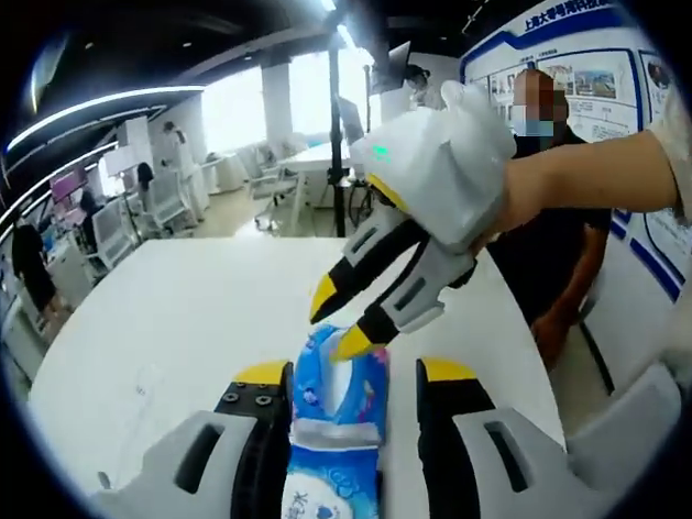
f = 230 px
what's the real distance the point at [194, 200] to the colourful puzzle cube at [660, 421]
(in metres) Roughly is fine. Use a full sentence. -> I can't answer that: there isn't a colourful puzzle cube in the photo.
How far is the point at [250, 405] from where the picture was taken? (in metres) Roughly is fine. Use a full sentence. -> From the lens, the point at [250, 405] is about 0.07 meters away.
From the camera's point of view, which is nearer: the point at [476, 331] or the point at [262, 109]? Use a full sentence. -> Checking the point at [476, 331] against the point at [262, 109], the one with less depth is the point at [476, 331].
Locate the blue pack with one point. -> [338, 420]
